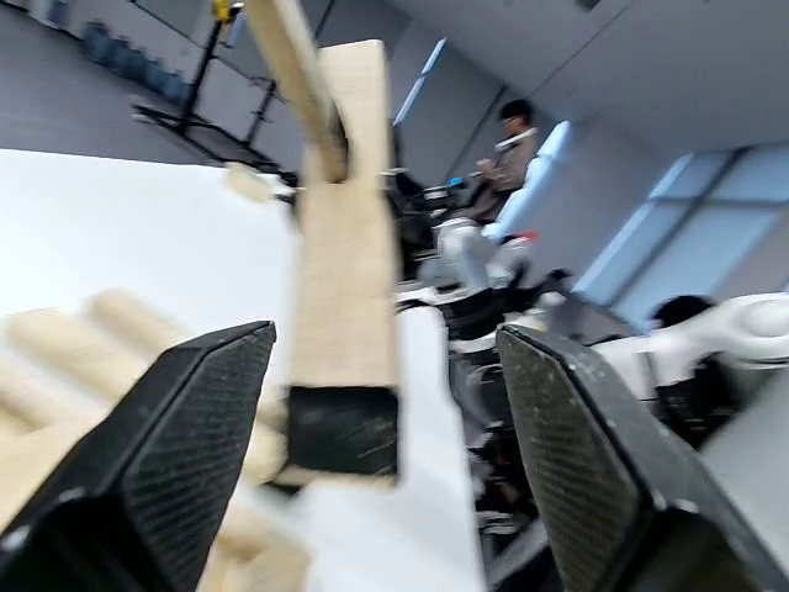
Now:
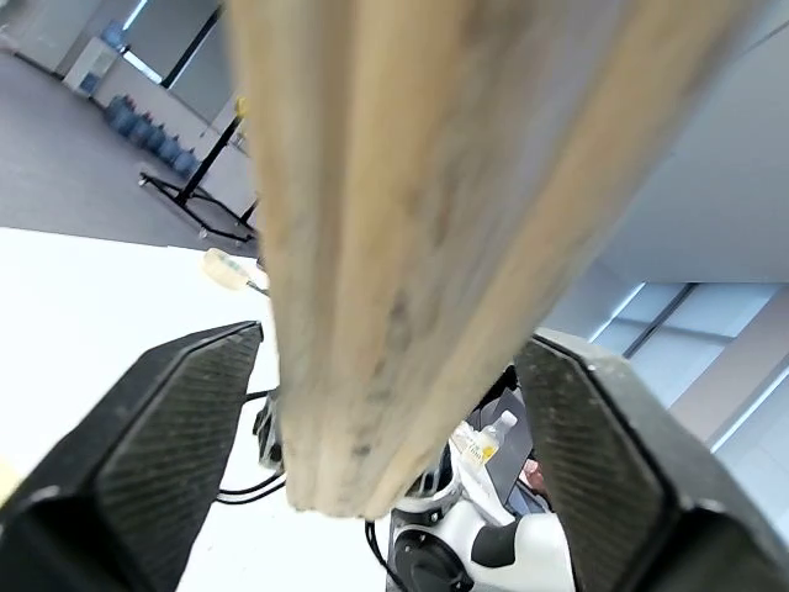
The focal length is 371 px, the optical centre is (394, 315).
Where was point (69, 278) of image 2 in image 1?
[109, 194]
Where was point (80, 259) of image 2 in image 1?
[113, 177]
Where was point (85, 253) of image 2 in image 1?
[115, 171]
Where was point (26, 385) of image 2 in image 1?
[105, 284]
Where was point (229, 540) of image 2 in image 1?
hidden
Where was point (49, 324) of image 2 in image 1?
[107, 234]
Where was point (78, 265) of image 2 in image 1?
[113, 183]
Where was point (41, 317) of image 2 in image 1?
[97, 228]
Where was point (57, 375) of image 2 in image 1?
[129, 276]
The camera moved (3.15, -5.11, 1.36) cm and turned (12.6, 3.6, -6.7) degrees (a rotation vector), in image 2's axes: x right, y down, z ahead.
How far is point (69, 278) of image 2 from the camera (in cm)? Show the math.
In image 1: (109, 194)
Lens distortion: small
With the camera's turn undone = (109, 194) rotated by (-12.6, -3.6, 6.7) degrees = (99, 243)
Disparity in y = 243 − 278 = -35 px
Pixels from centre = 243 − 315 = -72 px
Depth = (focal length × move down − pixels from centre × move ahead) / disparity = (371 × (-5.11) − (-72) × 1.36) / (-35) = (-1895.81 − (-97.92)) / (-35) = -1797.89 / (-35) = 51.4 cm
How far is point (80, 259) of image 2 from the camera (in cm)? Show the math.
In image 1: (113, 177)
Lens distortion: small
With the camera's turn undone = (113, 177) rotated by (-12.6, -3.6, 6.7) degrees = (108, 228)
Disparity in y = 228 − 259 = -31 px
Pixels from centre = 228 − 315 = -87 px
Depth = (focal length × move down − pixels from centre × move ahead) / disparity = (371 × (-5.11) − (-87) × 1.36) / (-31) = (-1895.81 − (-118.32)) / (-31) = -1777.49 / (-31) = 57.3 cm
